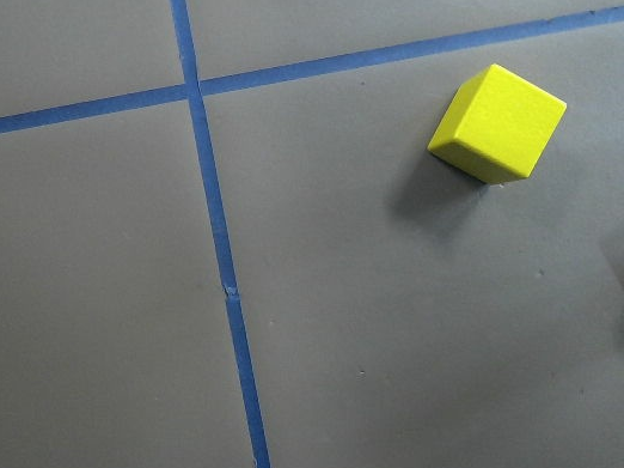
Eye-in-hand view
The distance from the camera to the yellow block at column 500, row 121 is 31.6 centimetres.
To grasp the yellow block at column 500, row 121, the gripper must open about 6.1 centimetres.
